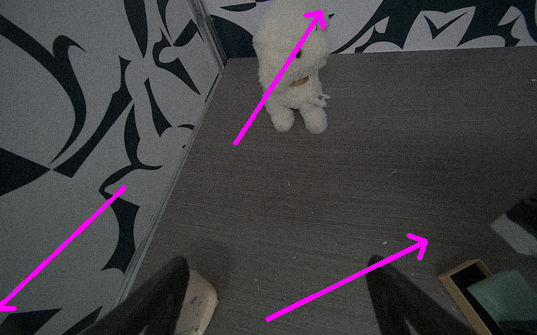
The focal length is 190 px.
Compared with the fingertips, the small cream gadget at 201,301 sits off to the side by 0.096 metres left.
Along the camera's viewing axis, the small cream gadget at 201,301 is 0.248 metres out.
